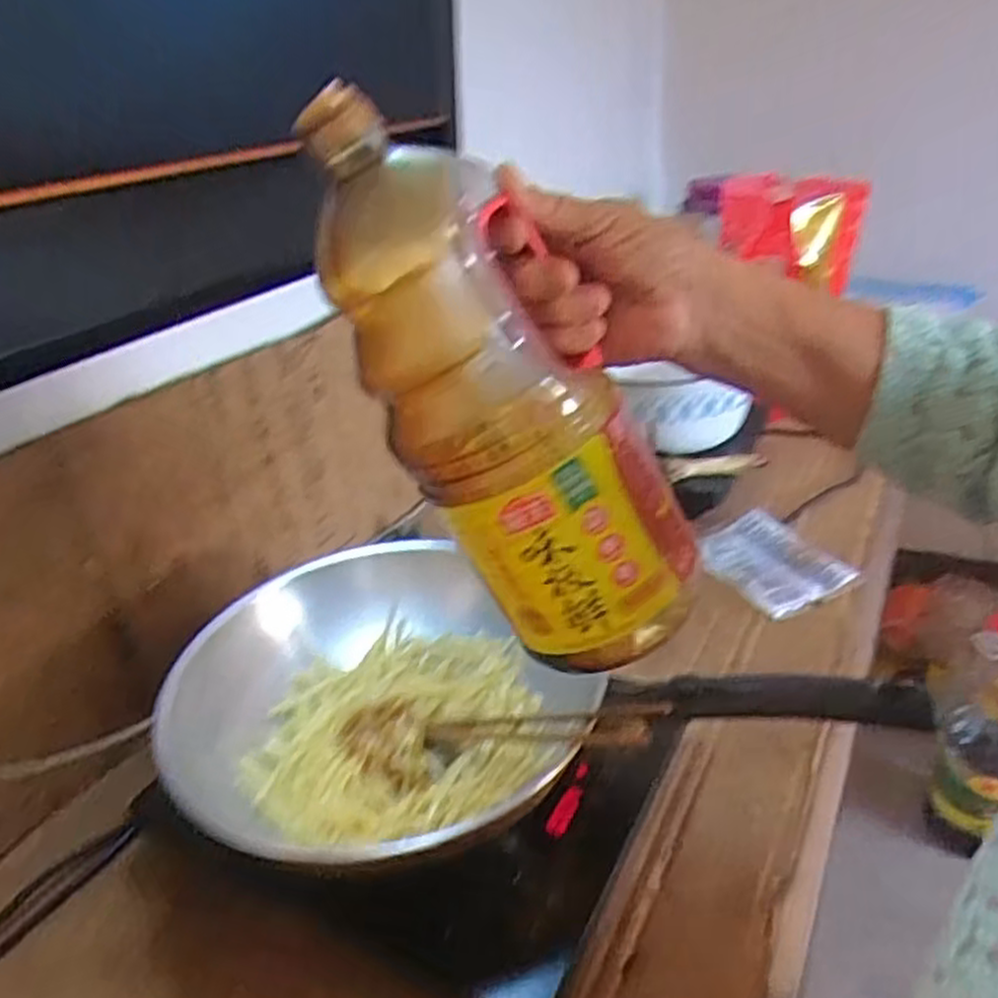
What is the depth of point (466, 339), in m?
0.327
